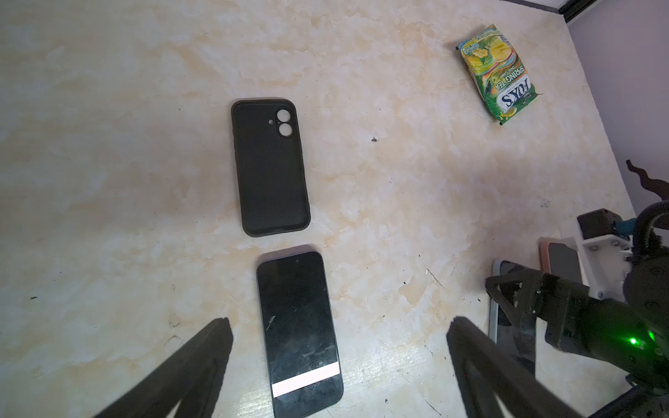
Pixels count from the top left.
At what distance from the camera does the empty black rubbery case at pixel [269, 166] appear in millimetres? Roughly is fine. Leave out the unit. 271
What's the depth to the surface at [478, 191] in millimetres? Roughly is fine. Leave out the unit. 364
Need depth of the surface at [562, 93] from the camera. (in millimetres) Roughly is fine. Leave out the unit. 490
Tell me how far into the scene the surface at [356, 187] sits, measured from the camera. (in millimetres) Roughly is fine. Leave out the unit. 304
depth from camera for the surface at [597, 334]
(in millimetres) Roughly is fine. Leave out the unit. 226
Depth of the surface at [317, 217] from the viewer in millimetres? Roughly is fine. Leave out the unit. 281
